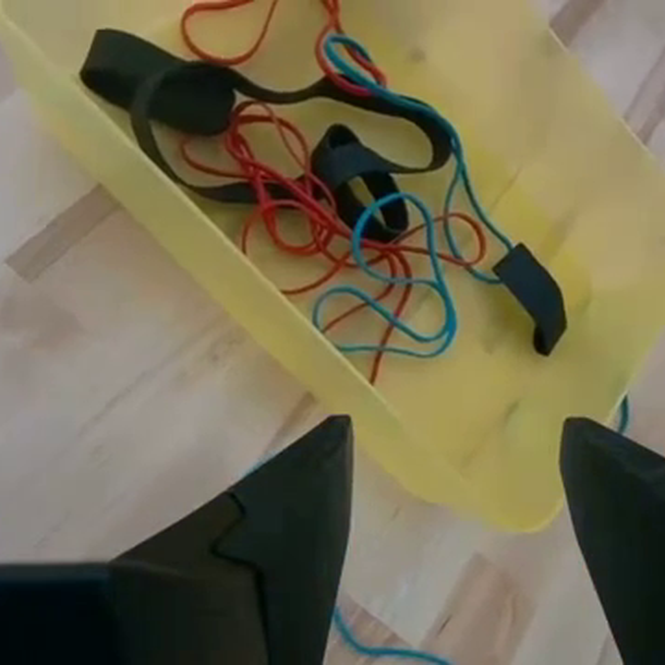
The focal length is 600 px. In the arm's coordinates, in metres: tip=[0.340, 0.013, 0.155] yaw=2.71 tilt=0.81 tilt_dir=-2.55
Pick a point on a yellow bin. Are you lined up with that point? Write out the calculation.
Yellow bin: at (460, 414)
Going straight down, the gripper lands at: (252, 491)
Error right in the picture ≈ 0.093 m
Error up in the picture ≈ 0.037 m
Picture right, in the arm's axes = (cos(yaw), sin(yaw)) = (cos(2.71), sin(2.71)) = (-0.908, 0.418)
Picture up, in the arm's axes = (-sin(yaw), cos(yaw)) = (-0.418, -0.908)
Move = error right * picture right + error up * picture up = 0.093 * (-0.908, 0.418) + 0.037 * (-0.418, -0.908) = (-0.100, 0.005) m
Goal = tip + move = (0.340, 0.013) + (-0.100, 0.005) = (0.240, 0.018) m
Length of the move = sqrt((-0.100)^2 + 0.005^2) = 0.100 m
Lined up (within 0.02 m)? 0.100 >= 0.02, so no
